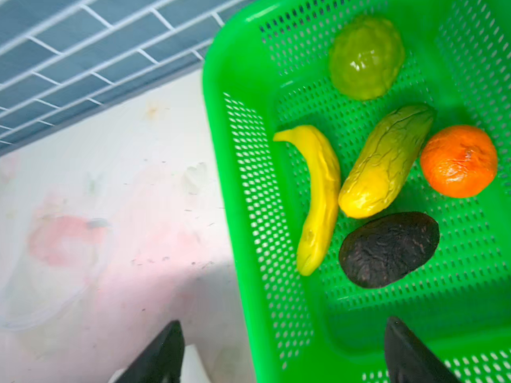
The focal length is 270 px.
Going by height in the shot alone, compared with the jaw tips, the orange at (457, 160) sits higher.
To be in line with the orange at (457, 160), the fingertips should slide 158mm to the right.
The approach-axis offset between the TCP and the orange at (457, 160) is 152mm.
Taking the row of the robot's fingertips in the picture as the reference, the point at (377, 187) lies above it.
